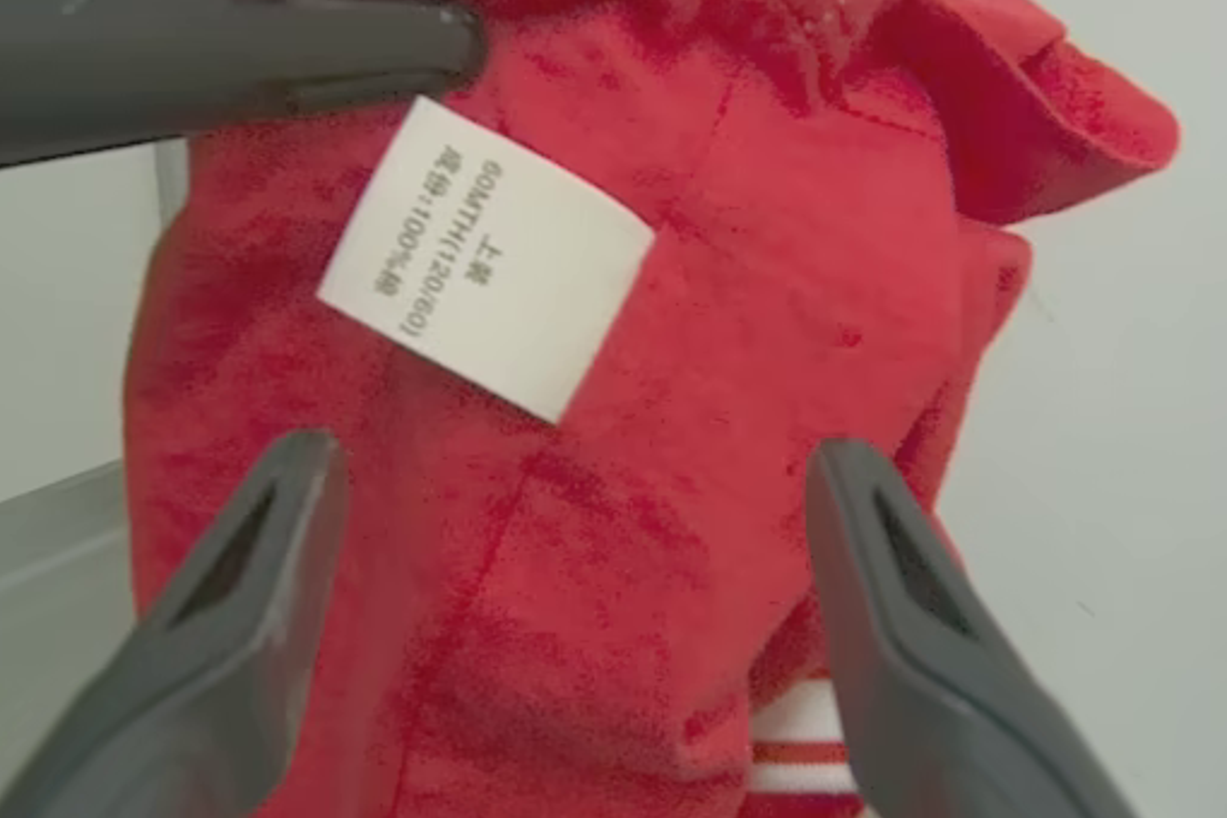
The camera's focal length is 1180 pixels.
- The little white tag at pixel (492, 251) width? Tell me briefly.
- The little white tag at pixel (492, 251) is approximately 3.1 cm in width.
